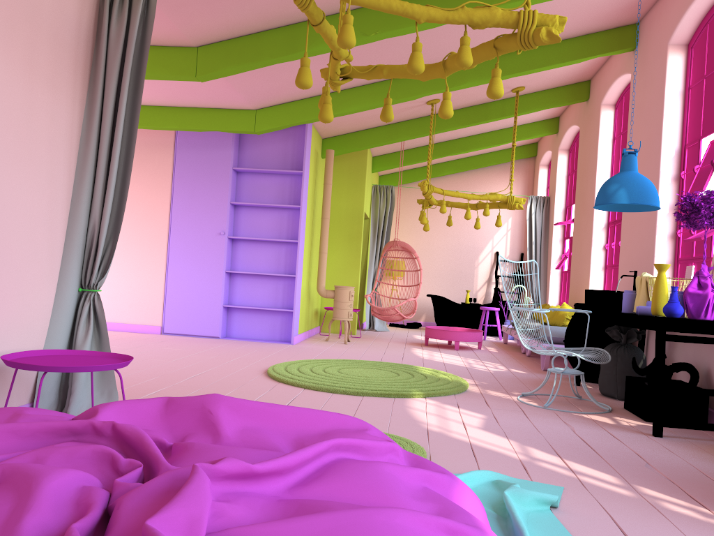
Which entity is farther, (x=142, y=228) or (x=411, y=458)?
(x=142, y=228)

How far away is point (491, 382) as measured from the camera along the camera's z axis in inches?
242

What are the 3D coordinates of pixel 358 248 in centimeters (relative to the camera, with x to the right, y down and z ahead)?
(3, -46, 1047)

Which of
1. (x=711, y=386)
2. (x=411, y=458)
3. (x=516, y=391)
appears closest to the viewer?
(x=411, y=458)

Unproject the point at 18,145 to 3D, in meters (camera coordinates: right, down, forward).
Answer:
(-1.78, -0.68, 3.26)

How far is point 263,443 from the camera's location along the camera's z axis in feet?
6.62

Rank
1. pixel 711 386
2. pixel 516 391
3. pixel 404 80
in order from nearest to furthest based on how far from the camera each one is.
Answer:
pixel 711 386, pixel 516 391, pixel 404 80

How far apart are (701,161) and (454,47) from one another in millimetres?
2793

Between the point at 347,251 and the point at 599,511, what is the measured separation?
8027 mm

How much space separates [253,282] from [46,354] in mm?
5405

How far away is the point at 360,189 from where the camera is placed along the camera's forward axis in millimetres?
10478

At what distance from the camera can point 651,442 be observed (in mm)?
4029

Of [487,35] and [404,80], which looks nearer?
[487,35]

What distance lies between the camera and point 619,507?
2.75m

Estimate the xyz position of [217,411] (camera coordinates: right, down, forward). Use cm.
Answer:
(-47, 46, 208)

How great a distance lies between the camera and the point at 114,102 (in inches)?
151

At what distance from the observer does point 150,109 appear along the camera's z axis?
25.4ft

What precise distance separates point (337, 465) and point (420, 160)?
10.1 meters

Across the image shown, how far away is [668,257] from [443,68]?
3.57m

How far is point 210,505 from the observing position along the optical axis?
126 cm

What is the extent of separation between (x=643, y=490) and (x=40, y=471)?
2735 millimetres

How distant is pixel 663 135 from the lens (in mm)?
6257
